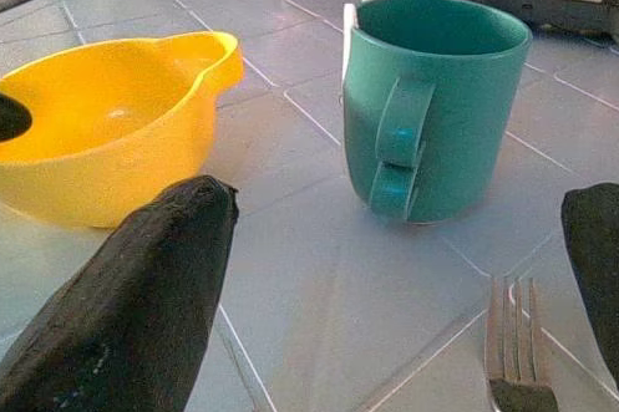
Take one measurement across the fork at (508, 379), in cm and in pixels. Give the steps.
Actual size ≈ 2.1 cm
Endpoints: (487, 384), (545, 373)
Size in pixels = √((545 - 487)² + (384 - 373)²) = 59 px
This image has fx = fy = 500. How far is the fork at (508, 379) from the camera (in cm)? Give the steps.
Depth = focal length × actual size / size in pixels = 500 × 2.1 / 59 = 17.8 cm
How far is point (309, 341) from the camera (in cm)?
17.8
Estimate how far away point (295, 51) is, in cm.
40.1
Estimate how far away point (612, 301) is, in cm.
8.4
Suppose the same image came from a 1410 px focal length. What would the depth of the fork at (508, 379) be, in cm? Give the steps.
Depth = focal length × actual size / size in pixels = 1410 × 2.1 / 59 = 50.2 cm
